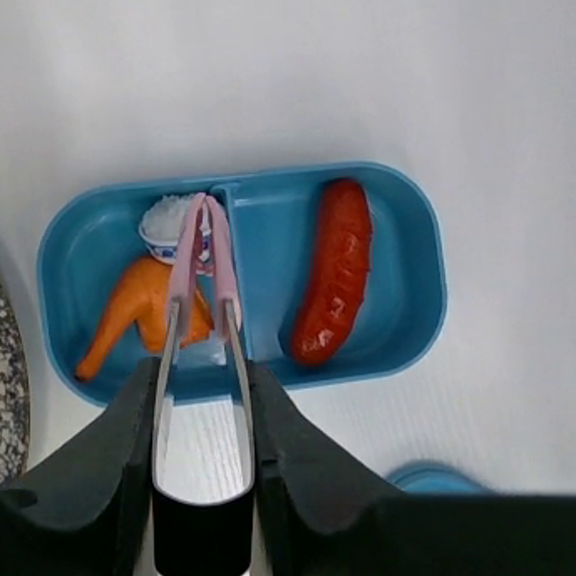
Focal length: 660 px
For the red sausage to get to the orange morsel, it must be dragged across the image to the left.
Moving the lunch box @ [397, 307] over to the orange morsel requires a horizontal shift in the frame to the left.
